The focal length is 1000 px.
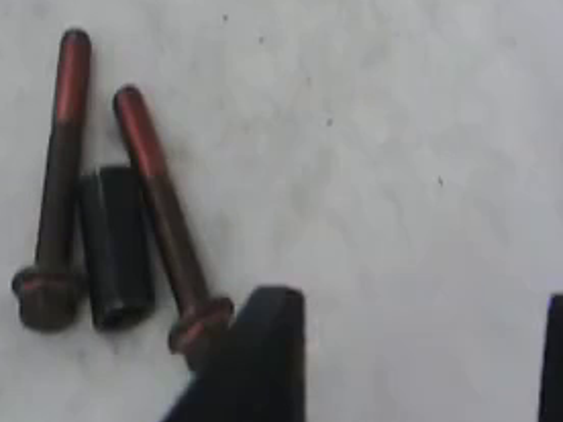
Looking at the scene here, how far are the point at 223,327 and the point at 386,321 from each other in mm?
202

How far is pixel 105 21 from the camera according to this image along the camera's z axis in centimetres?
33.3

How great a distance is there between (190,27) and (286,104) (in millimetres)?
42

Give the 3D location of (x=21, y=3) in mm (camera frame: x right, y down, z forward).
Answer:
(-83, -68, 334)

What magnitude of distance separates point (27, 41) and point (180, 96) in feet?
0.168

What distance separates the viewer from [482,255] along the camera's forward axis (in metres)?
0.313

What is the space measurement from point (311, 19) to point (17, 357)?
5.41 inches

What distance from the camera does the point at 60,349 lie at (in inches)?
11.71

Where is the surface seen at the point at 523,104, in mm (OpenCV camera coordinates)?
(81, -35, 331)

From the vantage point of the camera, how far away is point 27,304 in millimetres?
283

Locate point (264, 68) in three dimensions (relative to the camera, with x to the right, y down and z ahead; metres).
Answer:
(-0.006, -0.047, 0.332)

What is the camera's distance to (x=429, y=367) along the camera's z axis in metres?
0.301

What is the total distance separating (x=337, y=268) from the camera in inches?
12.21

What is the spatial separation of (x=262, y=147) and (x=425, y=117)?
0.055 meters

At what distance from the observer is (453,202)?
0.319 m

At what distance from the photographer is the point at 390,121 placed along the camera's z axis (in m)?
0.328

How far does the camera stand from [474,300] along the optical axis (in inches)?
12.13

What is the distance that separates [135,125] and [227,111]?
0.108 feet
